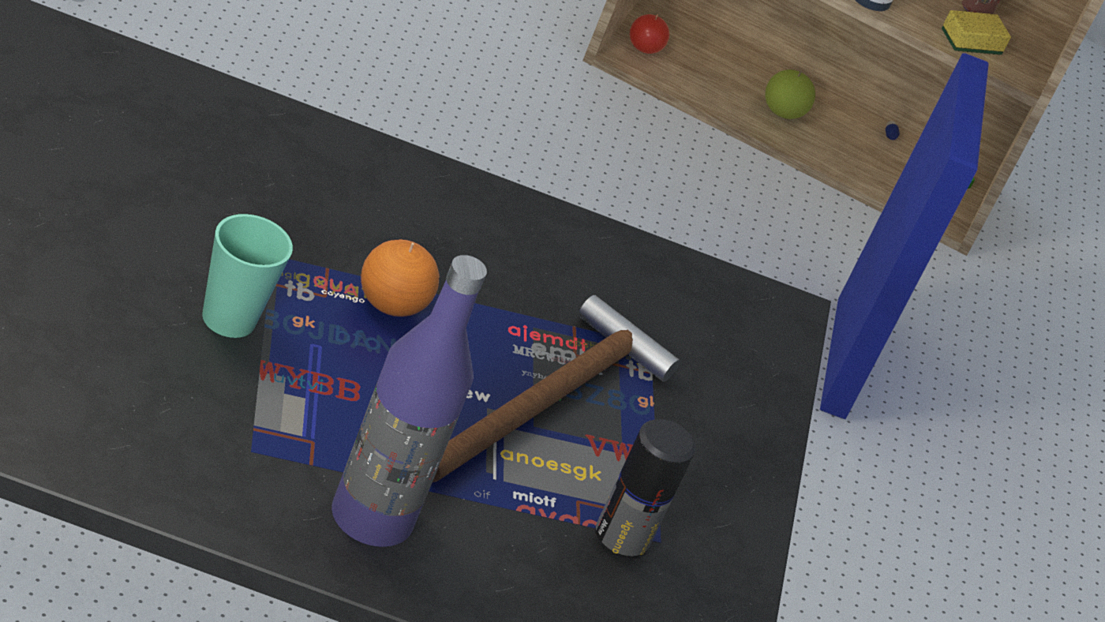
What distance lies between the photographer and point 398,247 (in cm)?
267.6

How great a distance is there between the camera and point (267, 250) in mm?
2607

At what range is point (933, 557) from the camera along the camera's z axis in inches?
151.77

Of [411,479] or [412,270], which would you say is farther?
[412,270]

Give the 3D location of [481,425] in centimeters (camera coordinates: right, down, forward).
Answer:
(-6.6, 10.6, 258.9)

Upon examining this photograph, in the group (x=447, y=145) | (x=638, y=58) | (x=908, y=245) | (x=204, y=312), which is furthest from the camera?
(x=638, y=58)

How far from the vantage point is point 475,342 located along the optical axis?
8.905 feet

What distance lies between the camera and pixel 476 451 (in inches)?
101.41

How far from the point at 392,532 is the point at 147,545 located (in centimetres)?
21.4

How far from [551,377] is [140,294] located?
39.7 cm

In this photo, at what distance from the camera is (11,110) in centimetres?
275.7

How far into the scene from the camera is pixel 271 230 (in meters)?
2.597

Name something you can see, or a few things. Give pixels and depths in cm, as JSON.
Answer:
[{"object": "bottle", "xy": [410, 417], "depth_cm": 236.8}, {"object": "can", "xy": [645, 488], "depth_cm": 249.6}]

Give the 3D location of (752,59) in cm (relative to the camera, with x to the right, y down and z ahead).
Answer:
(33.1, -41.5, 461.9)

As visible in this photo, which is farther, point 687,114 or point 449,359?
point 687,114

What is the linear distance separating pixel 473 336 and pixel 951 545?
1.359 meters

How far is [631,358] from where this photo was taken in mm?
2771

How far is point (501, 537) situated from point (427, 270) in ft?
0.963
